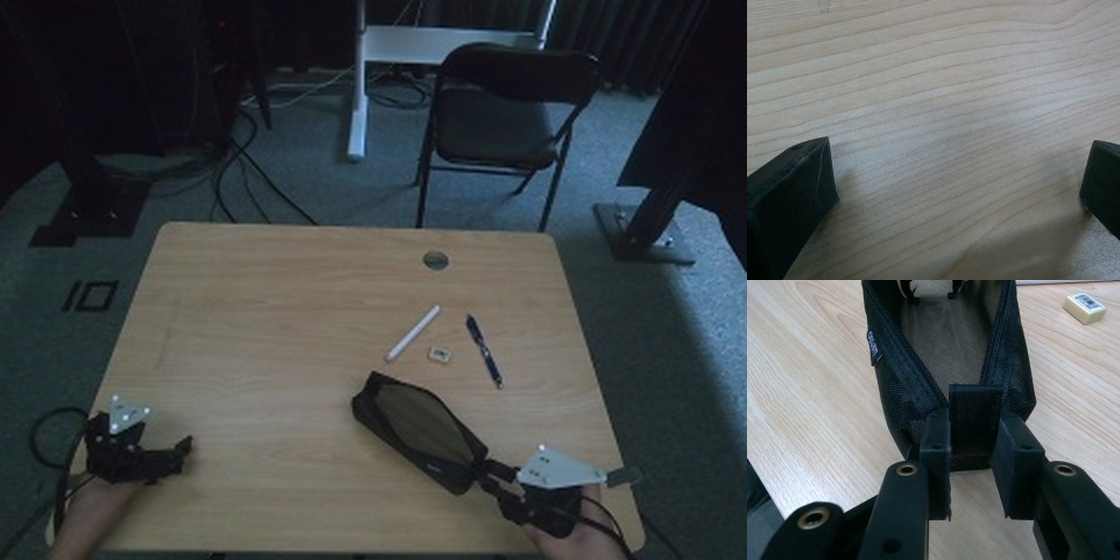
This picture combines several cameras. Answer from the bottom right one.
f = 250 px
From where the picture was taken, the pouch at (950, 350) is about 217 mm away.
From point (853, 515) to the pouch at (950, 350) it is 175 mm.
Between point (978, 463) and point (789, 322), the object deeper in the scene is point (789, 322).
The camera sees point (1057, 325) at a depth of 233 mm.
Relative to the camera, point (785, 308) sits at a depth of 265 mm.
From the look of it, point (937, 329) is 233 mm from the camera.
The depth of point (1119, 447) is 160 mm.
The camera is separated from point (853, 515) by 68 mm.
